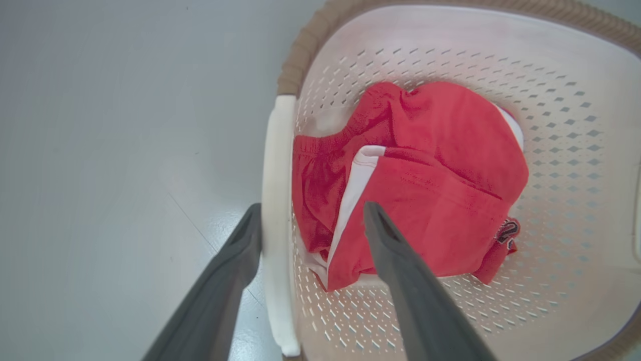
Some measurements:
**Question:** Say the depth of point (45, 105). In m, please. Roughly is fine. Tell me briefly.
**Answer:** From the viewpoint of this photo, point (45, 105) is 0.21 meters away.

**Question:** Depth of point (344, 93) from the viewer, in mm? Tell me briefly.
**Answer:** Point (344, 93) has a depth from the camera of 193 millimeters.

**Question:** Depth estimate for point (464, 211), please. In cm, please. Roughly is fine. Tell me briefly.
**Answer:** Measured from the camera, point (464, 211) is 19 centimeters away.

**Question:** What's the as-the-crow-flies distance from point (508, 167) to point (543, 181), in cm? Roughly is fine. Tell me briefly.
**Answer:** The Euclidean distance from point (508, 167) to point (543, 181) measures 7 centimeters.

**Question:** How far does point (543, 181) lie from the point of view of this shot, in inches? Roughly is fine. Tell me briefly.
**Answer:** The depth of point (543, 181) is 9 inches.

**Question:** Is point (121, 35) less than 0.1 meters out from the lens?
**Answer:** no

